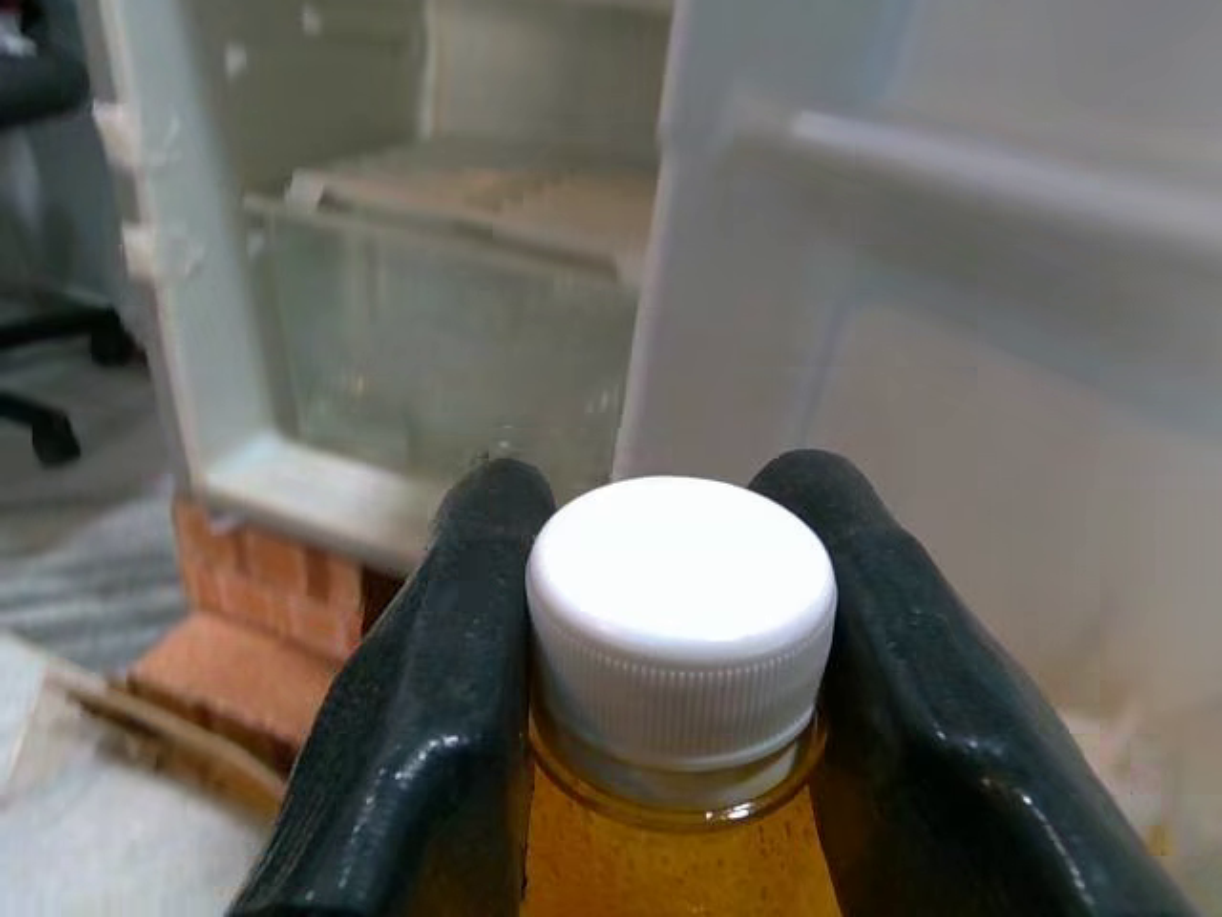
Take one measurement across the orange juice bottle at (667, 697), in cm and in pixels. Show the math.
Physical span: about 2.4 cm
Endpoints: (533, 697), (816, 697)
Apparent span = 816 - 533 = 283 px
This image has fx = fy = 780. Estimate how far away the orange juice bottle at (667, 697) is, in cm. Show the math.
Distance from the camera = focal length * physical span / apparent span = 780 * 2.4 / 283 = 6.6 cm
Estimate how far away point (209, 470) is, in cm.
64.5
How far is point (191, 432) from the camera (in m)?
0.624
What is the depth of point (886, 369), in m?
0.264
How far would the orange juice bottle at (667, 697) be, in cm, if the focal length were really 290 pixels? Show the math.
Distance from the camera = focal length * physical span / apparent span = 290 * 2.4 / 283 = 2.5 cm
